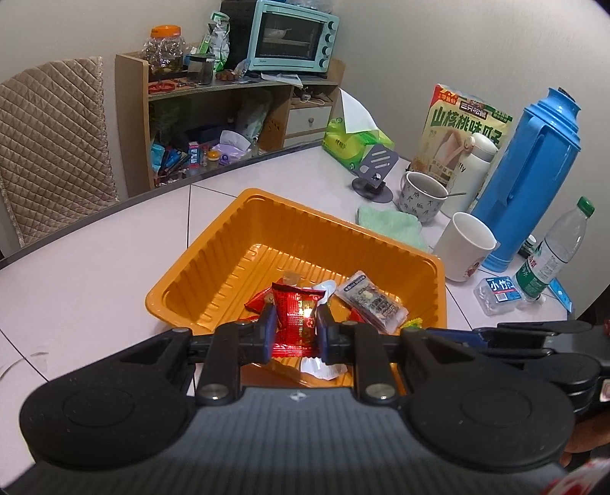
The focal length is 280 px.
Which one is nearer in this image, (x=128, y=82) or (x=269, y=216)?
(x=269, y=216)

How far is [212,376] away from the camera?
0.218ft

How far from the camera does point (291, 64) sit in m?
1.03

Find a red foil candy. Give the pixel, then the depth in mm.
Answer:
(295, 316), 150 mm

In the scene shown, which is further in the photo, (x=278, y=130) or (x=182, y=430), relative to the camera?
(x=278, y=130)

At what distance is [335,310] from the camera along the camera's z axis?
328mm

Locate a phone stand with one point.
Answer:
(376, 172)

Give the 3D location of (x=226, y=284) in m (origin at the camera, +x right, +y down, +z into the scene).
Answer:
(-0.085, 0.052, 0.328)

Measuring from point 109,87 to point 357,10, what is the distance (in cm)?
109.6

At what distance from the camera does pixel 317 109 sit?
119.7 cm

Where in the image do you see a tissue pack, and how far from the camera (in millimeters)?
[350,141], 575 millimeters

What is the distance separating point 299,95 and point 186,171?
0.59 m

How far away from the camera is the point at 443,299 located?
0.29m

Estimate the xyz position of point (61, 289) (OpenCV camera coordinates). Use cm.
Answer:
(-29.7, 6.1, 26.1)

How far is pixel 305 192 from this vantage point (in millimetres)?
507

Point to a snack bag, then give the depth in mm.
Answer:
(466,126), 500 mm

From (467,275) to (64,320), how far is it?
555 millimetres

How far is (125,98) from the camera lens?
0.77 metres

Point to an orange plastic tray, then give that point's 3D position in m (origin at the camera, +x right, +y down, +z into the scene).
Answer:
(233, 229), at (-0.076, -0.014, 0.329)

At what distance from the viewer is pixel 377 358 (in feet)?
0.25

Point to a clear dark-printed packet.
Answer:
(374, 300)

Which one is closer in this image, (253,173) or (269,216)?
(269,216)

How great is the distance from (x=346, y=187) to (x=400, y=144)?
738 millimetres
